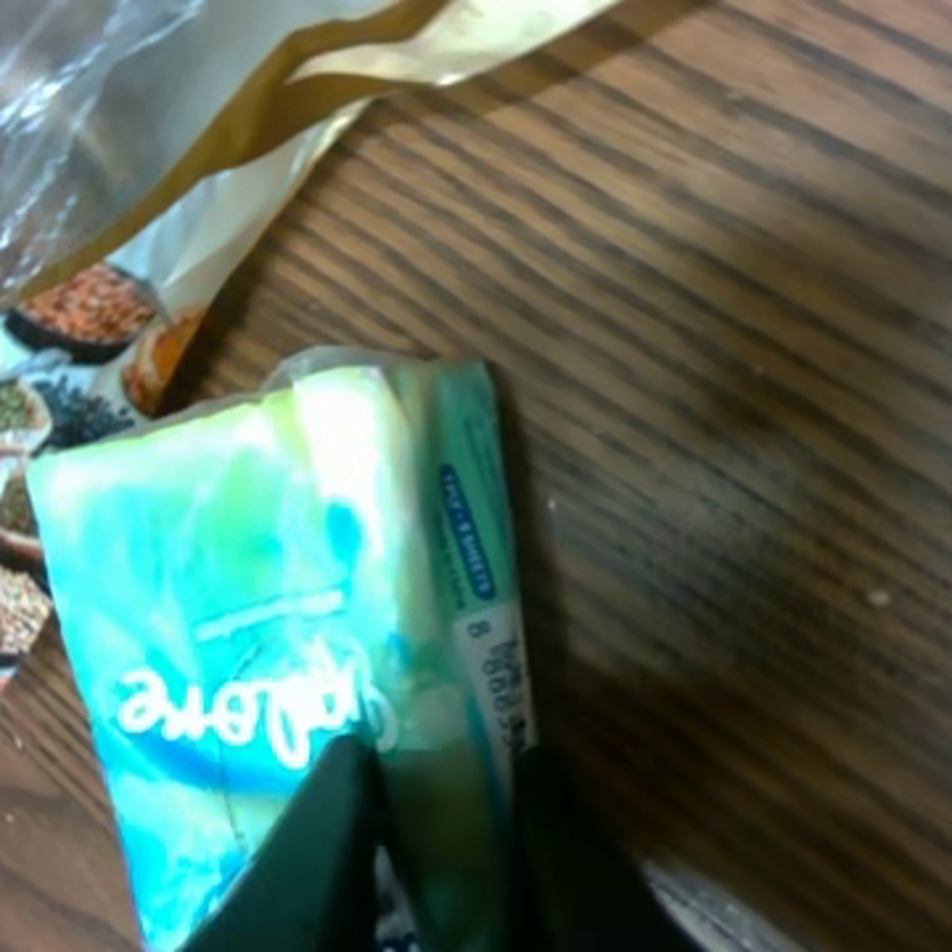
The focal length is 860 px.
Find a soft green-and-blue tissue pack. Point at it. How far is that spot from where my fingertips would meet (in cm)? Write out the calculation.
Where the fingertips would meet: at (474, 786), depth: about 9.5 cm
Soft green-and-blue tissue pack: at (281, 530), depth: about 8.7 cm
Forward = object depth - fingertip depth = 8.7 - 9.5 = -0.8 cm
Right of the fingertips: about -2.0 cm
Down from the fingertips: about -2.9 cm
Total distance = sqrt(forward^2 + right^2 + down^2) = sqrt((-0.8)^2 + (-2.0)^2 + (-2.9)^2) = 3.6 cm
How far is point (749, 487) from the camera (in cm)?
9.5
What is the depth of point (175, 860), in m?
0.093
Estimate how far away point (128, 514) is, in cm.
9.2
